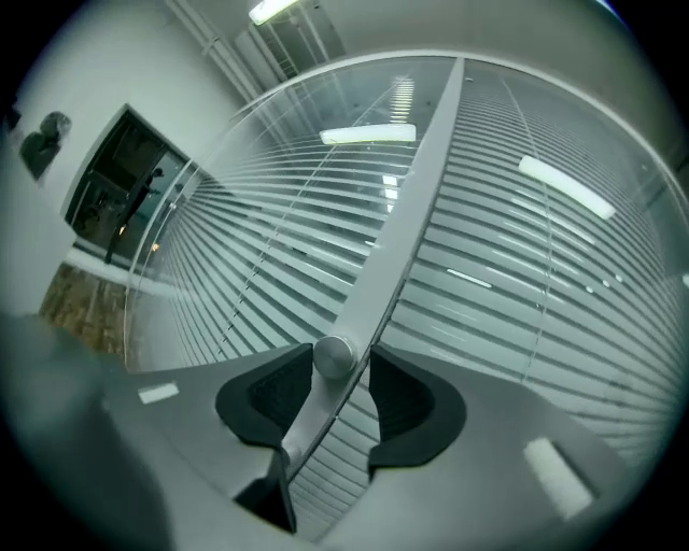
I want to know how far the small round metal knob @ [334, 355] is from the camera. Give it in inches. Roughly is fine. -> 4 inches
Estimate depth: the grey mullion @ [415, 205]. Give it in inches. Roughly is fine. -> 5 inches
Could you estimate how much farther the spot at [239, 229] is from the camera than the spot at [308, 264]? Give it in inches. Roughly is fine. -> 3 inches
